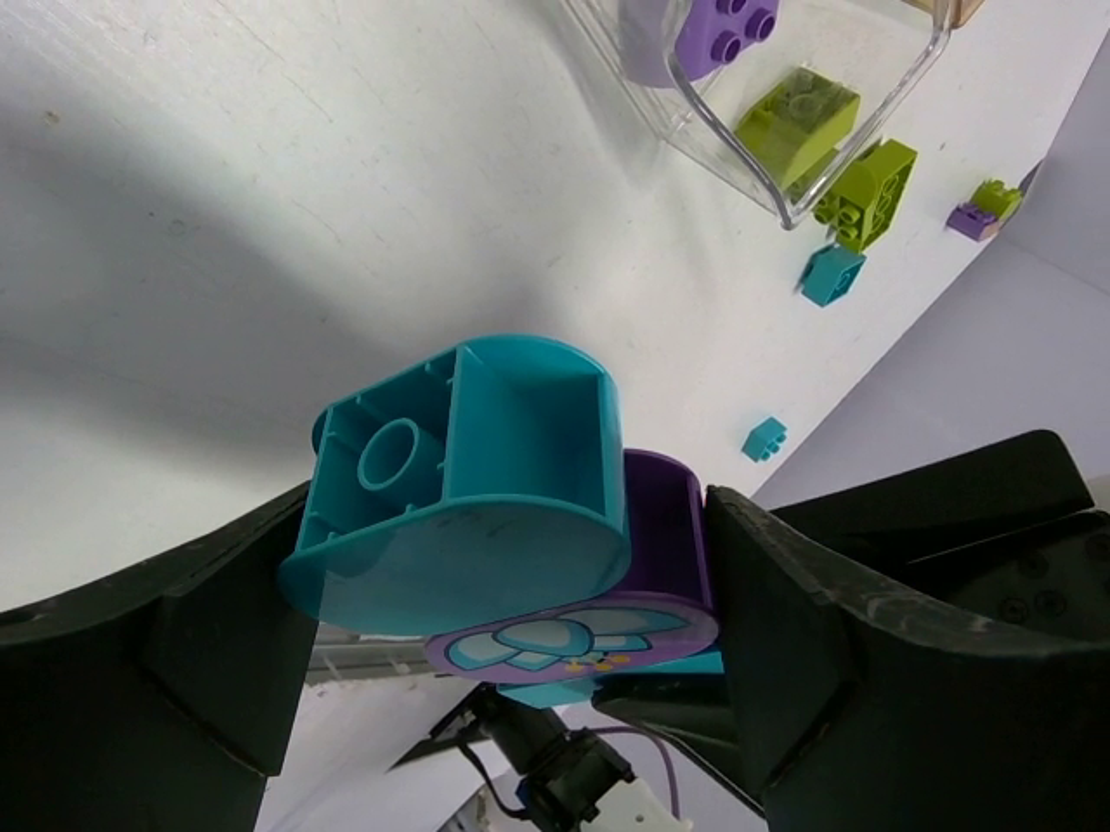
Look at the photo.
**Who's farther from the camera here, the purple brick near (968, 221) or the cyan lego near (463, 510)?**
the purple brick

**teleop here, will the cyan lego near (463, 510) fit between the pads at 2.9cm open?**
nope

